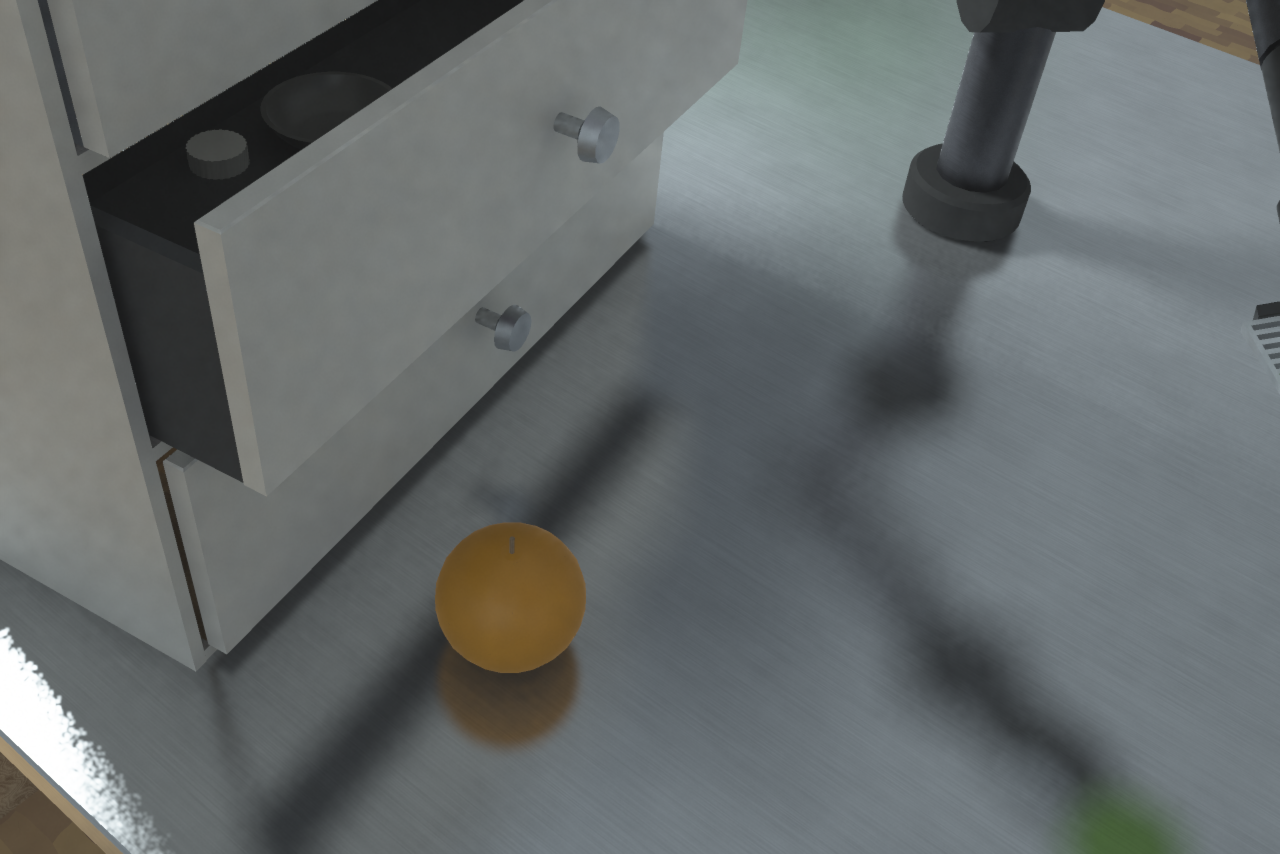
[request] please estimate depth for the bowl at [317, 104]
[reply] The camera is separated from the bowl at [317, 104] by 74.2 cm.
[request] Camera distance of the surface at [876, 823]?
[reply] From the viewpoint of this photo, the surface at [876, 823] is 62.2 cm away.
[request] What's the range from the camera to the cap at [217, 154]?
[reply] The distance between the lens and the cap at [217, 154] is 69.0 cm.
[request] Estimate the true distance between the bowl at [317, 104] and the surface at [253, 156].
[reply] distance from the bowl at [317, 104] to the surface at [253, 156] is roughly 5.5 cm
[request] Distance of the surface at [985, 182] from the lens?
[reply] From where the picture was taken, the surface at [985, 182] is about 96.5 cm away.
